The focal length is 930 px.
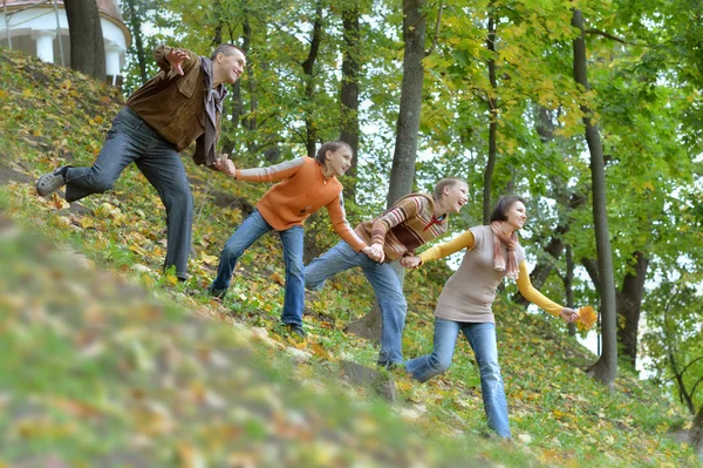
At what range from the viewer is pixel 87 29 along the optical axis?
17281 mm

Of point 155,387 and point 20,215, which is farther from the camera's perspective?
point 20,215

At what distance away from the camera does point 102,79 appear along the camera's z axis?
1789cm

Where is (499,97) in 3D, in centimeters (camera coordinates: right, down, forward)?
(230, -211, 1446)

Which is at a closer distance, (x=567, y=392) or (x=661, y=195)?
(x=567, y=392)

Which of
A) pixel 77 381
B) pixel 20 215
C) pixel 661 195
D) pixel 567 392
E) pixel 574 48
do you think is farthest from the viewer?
pixel 661 195

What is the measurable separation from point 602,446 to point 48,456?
8318 millimetres

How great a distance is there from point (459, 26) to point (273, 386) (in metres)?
7.82

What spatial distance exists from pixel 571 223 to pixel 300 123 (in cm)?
1058

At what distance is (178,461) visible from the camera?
3.07 m

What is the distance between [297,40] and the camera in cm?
1712

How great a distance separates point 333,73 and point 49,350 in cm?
1872

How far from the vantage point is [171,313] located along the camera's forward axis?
417 cm

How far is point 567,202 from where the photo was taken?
2548 cm

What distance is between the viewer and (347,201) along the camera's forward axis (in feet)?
44.8

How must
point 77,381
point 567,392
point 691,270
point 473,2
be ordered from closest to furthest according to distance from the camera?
point 77,381 < point 473,2 < point 567,392 < point 691,270

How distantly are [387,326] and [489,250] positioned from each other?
113cm

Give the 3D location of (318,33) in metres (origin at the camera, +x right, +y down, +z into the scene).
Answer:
(-0.59, -3.57, 16.62)

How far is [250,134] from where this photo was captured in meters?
16.4

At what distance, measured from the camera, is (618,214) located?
2269cm

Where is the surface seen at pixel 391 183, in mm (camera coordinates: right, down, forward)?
(465, -580, 10742)

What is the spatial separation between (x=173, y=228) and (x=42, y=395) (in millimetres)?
4541
